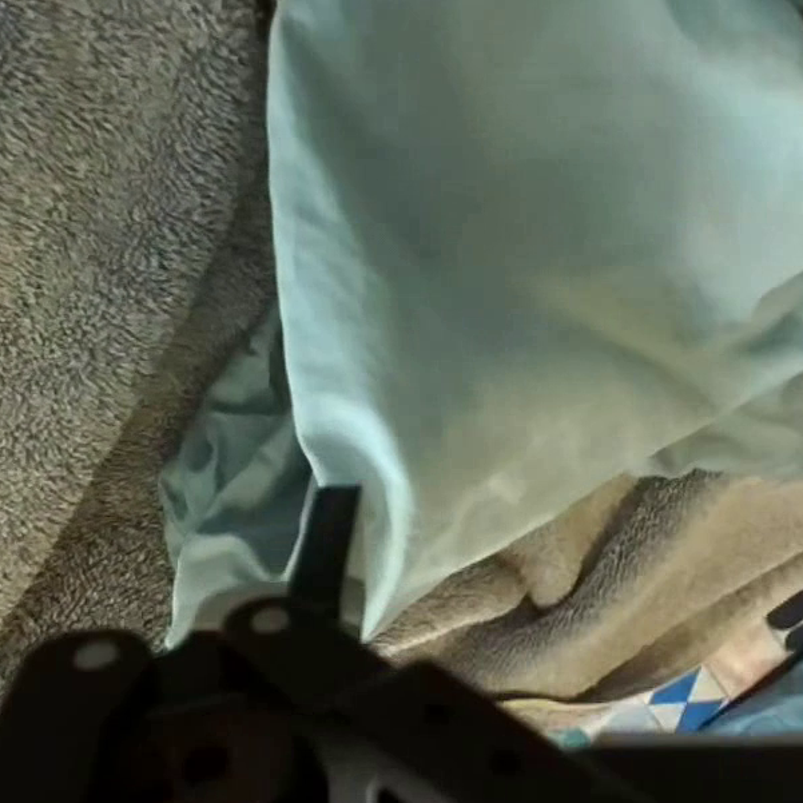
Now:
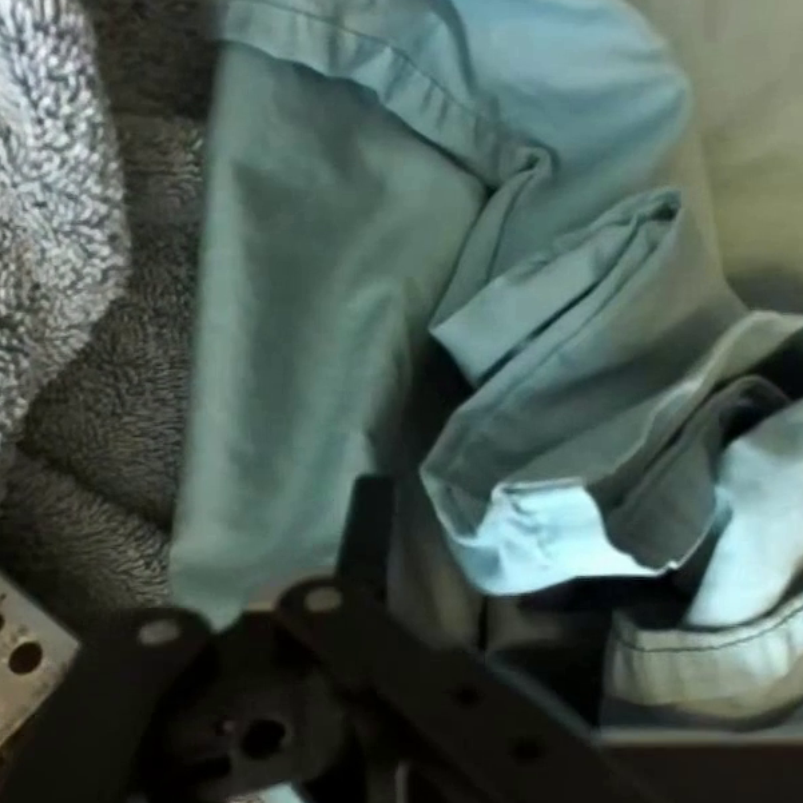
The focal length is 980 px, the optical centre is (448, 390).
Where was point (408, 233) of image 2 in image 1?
out of view
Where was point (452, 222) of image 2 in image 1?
out of view
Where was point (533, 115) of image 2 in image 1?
out of view
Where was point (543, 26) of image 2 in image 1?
out of view
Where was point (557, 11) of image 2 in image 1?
out of view
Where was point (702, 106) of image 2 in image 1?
out of view
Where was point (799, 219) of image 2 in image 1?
out of view
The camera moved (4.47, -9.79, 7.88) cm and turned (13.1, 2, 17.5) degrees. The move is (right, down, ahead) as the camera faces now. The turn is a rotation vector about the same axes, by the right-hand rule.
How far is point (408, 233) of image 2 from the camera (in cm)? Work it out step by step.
Same point in image 1: out of view, so can't triangulate
Estimated depth ≈ 24.3 cm
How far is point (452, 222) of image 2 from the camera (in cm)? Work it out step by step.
Same point in image 1: out of view, so can't triangulate
Estimated depth ≈ 24.9 cm
